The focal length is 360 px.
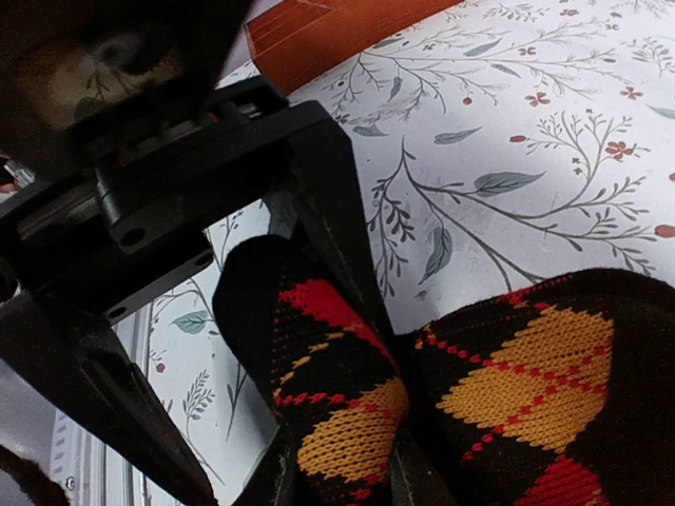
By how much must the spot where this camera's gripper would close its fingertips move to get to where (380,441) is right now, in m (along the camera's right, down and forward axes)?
(0.007, -0.012, -0.025)

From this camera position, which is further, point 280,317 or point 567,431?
point 280,317

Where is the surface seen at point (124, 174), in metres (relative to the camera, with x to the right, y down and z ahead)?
(-0.054, -0.019, 0.079)

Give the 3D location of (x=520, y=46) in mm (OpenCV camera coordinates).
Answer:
(125, -141, 200)

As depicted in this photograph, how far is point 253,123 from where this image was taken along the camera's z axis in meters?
0.096

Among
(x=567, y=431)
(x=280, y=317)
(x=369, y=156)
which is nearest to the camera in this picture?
(x=567, y=431)

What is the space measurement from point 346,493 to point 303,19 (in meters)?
0.455

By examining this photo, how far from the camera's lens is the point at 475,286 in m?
0.124

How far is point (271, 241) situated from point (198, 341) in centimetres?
10.1

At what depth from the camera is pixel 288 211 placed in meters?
0.112

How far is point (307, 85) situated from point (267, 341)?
0.942ft

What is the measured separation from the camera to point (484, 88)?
0.189 meters

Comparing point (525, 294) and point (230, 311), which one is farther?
point (230, 311)

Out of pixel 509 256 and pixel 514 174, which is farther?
pixel 514 174

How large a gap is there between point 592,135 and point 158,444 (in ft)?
0.660

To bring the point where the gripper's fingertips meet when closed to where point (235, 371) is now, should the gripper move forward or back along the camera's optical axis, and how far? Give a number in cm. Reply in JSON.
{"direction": "forward", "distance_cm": 5.9}

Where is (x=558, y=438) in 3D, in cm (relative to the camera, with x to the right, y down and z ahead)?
(4.8, 4.1, 6.1)

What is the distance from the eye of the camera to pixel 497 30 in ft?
0.745

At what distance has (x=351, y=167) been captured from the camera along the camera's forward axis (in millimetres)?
102

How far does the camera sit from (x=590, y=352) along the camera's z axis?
63 millimetres

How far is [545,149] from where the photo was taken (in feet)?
0.466

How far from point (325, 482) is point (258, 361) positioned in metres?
0.035

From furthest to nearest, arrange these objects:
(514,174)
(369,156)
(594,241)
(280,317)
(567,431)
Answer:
1. (369,156)
2. (514,174)
3. (594,241)
4. (280,317)
5. (567,431)

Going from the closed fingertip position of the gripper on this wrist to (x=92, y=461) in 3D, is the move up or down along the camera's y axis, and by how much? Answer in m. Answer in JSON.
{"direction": "down", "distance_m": 0.077}

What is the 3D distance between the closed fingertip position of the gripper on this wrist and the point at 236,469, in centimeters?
6.2

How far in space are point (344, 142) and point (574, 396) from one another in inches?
3.53

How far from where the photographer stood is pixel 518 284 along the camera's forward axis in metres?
0.116
